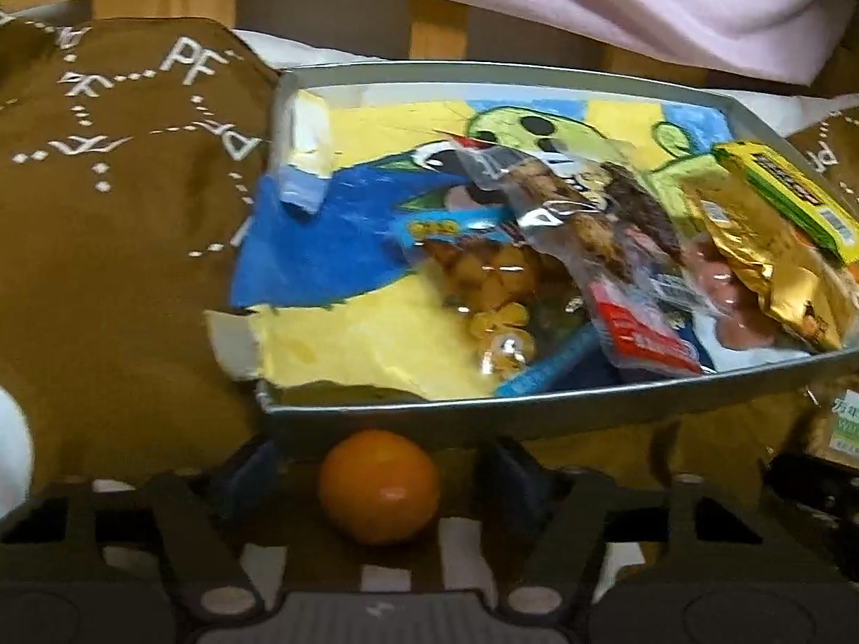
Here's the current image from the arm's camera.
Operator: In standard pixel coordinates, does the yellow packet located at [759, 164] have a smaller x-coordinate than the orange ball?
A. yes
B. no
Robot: B.
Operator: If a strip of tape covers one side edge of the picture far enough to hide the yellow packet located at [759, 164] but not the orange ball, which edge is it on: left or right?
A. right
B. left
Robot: A.
